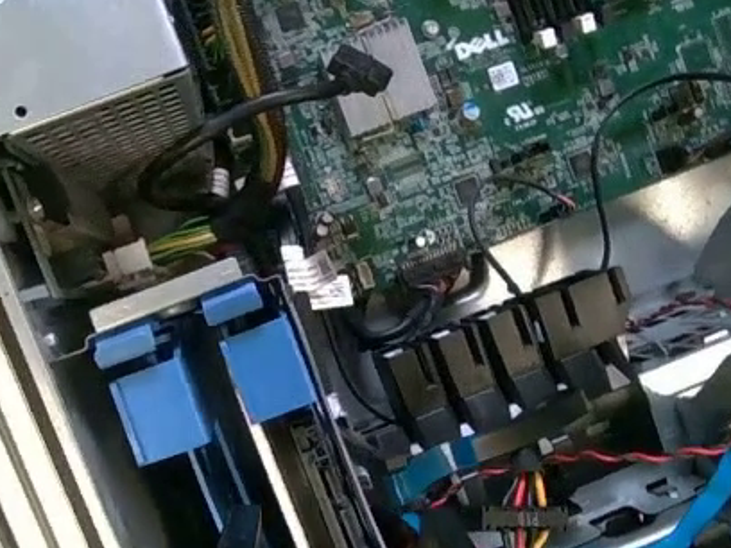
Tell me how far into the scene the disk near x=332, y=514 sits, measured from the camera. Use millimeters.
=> 208 mm
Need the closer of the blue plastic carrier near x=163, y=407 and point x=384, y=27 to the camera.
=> the blue plastic carrier near x=163, y=407
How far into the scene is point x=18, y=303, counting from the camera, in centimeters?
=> 17.6 cm
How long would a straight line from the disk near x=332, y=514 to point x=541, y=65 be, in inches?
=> 10.0 in
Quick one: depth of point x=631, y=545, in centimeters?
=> 22.7 cm
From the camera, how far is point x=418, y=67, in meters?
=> 0.341 m
